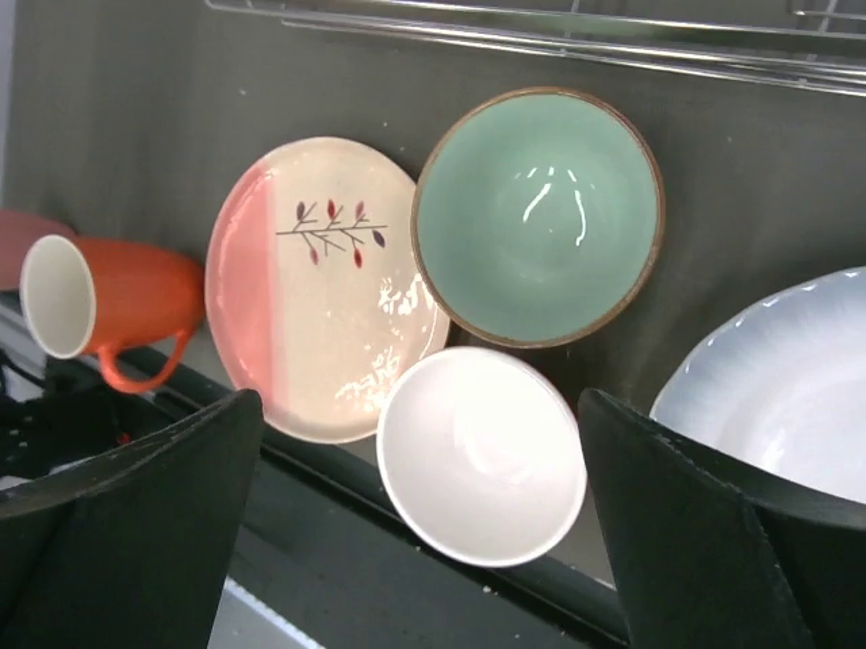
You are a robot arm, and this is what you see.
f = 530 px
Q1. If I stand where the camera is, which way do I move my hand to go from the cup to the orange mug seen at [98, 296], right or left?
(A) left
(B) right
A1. A

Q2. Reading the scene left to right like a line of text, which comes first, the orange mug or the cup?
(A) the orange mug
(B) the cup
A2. A

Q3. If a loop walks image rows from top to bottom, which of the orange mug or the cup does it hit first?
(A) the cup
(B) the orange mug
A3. B

